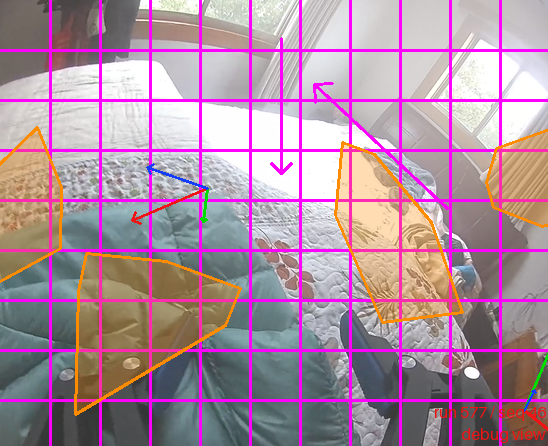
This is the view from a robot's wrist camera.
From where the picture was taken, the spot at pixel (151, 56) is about 46.9 in away.
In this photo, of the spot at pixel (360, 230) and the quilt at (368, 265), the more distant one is the spot at pixel (360, 230).
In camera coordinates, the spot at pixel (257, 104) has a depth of 77.4 in.
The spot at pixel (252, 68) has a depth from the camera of 66.6 in.
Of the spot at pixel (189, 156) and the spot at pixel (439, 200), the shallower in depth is the spot at pixel (189, 156).
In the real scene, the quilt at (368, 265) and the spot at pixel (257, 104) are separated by 78.3 in, point to point.
